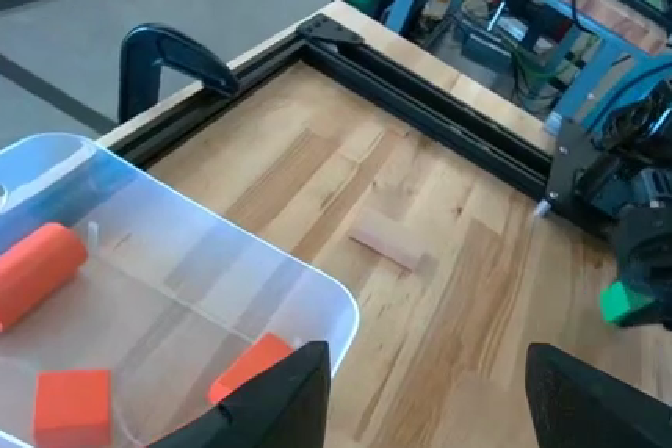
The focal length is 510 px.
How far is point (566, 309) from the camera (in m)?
0.47
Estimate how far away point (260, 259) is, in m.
0.28
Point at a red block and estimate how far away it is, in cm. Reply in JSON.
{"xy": [71, 425], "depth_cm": 23.2}
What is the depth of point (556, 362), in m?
0.10
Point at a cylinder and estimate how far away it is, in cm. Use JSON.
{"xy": [2, 292], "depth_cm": 25.8}
